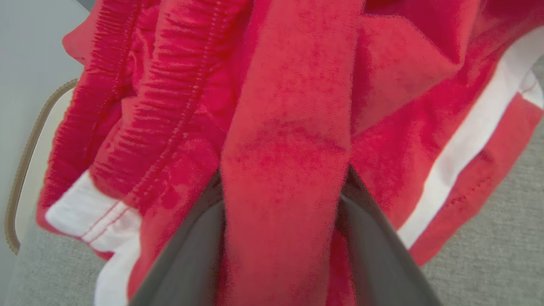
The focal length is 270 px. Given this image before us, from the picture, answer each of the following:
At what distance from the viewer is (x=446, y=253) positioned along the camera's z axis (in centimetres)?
10.2

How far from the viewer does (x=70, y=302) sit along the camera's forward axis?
0.13 meters

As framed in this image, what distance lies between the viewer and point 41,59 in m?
0.42

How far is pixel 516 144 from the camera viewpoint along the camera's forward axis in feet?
0.33

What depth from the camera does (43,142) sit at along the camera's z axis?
1.346ft

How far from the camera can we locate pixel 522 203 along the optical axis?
0.10m

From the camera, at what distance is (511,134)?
0.327 feet

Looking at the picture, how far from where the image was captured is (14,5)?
36.7cm

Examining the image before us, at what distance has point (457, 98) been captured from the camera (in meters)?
0.10

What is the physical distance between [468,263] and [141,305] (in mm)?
111

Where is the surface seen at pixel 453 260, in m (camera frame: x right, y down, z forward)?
(0.069, 0.041, 0.101)

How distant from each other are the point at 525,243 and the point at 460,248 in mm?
23

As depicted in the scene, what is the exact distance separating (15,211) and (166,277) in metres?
0.47

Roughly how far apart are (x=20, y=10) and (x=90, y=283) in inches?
18.51

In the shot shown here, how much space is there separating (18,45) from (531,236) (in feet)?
1.94

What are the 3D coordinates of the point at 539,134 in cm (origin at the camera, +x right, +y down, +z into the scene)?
(11.1, -0.8, 10.4)

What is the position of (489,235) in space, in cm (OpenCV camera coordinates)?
(8.4, 3.2, 10.0)
